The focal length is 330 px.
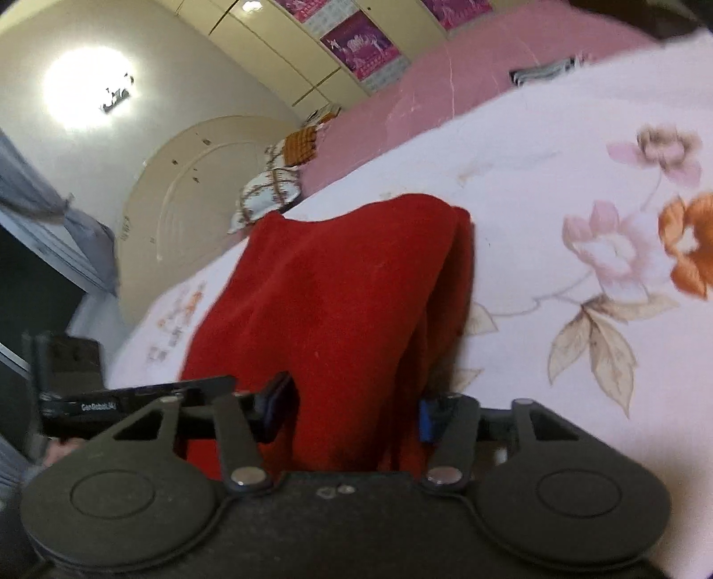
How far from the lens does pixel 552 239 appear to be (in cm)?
13.6

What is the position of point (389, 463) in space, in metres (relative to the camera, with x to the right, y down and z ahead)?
(0.014, 0.055, 0.107)

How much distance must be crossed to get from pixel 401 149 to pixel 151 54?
2.29 meters

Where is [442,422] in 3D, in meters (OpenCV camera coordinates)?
(0.028, 0.035, 0.093)

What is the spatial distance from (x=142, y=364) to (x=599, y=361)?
733mm

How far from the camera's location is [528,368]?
118 mm

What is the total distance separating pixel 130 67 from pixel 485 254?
7.567 ft

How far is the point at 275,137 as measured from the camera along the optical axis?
2.02m

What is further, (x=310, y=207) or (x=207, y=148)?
(x=207, y=148)

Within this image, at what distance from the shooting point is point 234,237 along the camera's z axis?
1.61 meters

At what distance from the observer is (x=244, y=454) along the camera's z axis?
2.54 inches

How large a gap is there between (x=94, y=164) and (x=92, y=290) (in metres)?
0.63

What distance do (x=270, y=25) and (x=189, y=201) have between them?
4.826ft

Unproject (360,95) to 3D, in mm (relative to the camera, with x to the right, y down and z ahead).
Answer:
(79, -1546, 2110)

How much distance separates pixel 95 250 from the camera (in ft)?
3.52

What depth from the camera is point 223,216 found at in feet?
5.33

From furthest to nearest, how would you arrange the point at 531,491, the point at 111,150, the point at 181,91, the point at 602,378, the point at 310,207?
the point at 181,91, the point at 111,150, the point at 310,207, the point at 602,378, the point at 531,491

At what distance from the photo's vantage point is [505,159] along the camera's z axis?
0.18 metres

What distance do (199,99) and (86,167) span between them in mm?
893

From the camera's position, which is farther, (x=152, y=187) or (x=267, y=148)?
(x=267, y=148)

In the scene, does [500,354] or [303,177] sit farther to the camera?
[303,177]

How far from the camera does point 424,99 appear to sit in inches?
36.26

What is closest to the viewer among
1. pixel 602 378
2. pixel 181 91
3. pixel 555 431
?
pixel 555 431
